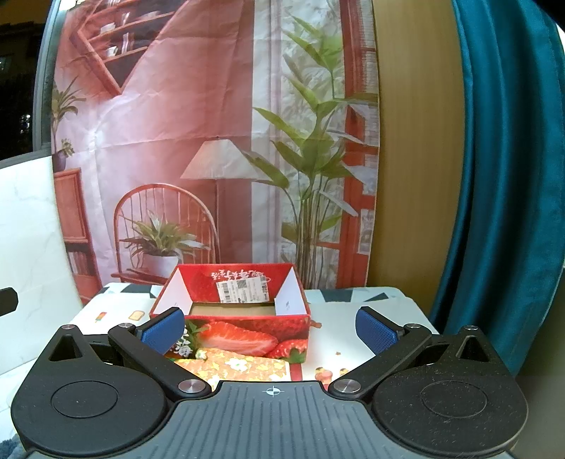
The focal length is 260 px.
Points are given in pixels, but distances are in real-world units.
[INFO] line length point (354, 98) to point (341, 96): 44 mm
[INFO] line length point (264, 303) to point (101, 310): 492 mm
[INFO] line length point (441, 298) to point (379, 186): 451 mm
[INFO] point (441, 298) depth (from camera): 776 mm
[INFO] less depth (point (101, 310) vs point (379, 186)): point (101, 310)
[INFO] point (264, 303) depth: 715 mm
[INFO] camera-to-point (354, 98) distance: 724 mm
